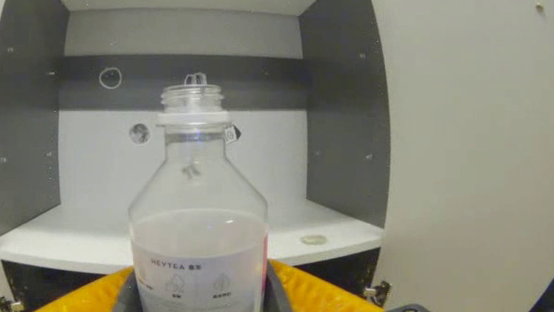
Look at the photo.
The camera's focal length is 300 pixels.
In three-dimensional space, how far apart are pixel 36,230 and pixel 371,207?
Around 18.6 in.
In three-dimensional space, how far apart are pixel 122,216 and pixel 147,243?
Around 17.2 in.
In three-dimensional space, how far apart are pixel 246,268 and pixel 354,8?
Around 17.4 in.
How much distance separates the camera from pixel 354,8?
Looks like 15.9 in.
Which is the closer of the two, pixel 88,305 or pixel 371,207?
Pixel 88,305, it seems.
